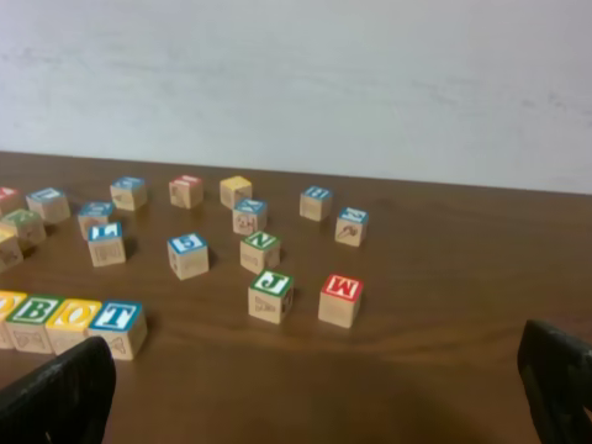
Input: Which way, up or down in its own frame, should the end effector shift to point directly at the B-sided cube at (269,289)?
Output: down
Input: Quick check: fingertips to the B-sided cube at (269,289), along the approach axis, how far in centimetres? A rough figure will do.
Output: 21
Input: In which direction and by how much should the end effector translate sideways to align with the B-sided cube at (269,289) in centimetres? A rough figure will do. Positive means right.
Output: -3
